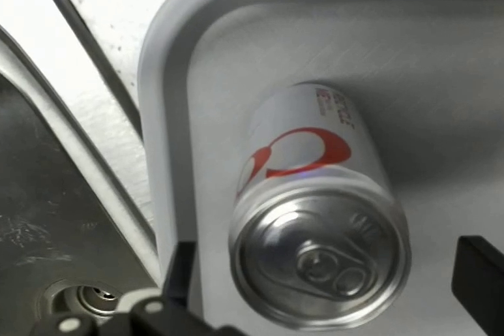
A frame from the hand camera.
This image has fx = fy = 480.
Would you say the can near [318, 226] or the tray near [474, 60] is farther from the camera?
the tray
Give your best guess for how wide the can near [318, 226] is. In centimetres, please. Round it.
5 cm
